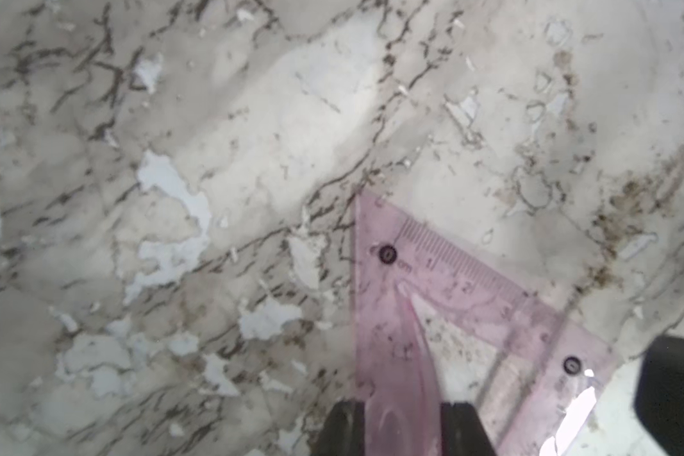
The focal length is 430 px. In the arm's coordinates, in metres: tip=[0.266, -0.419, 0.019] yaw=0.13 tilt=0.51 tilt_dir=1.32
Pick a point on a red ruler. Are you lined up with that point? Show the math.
Red ruler: at (535, 407)
Going straight down, the gripper lands at: (393, 411)
Gap right in the image ≈ 0.036 m
Gap up in the image ≈ -0.004 m
Image right, in the arm's axes = (cos(yaw), sin(yaw)) = (cos(0.13), sin(0.13)) = (0.992, 0.130)
Image up, in the arm's axes = (-sin(yaw), cos(yaw)) = (-0.130, 0.992)
Move = gap right * image right + gap up * image up = 0.036 * (0.992, 0.130) + (-0.004) * (-0.130, 0.992) = (0.036, 0.001) m
Goal = tip + move = (0.266, -0.419) + (0.036, 0.001) = (0.302, -0.418) m
Distance to move = sqrt(0.036^2 + 0.001^2) = 0.036 m
Lined up (within 0.02 m)? 0.036 >= 0.02, so no
